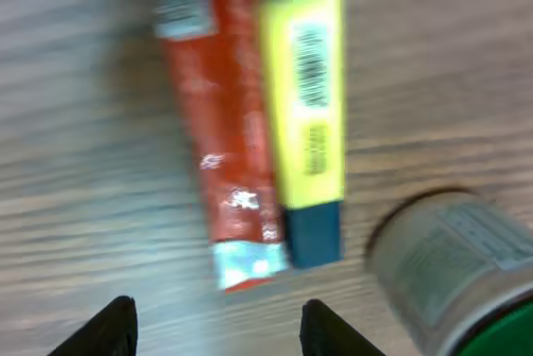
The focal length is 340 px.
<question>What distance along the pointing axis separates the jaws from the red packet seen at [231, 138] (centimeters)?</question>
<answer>4.4 cm</answer>
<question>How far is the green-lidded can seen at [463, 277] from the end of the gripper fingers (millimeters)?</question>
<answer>93 mm</answer>
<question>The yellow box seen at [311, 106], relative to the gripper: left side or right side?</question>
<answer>right</answer>
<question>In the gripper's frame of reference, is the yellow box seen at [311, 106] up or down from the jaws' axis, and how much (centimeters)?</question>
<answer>up: 4.9 cm</answer>
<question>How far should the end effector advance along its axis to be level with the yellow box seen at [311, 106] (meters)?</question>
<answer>0.043 m</answer>
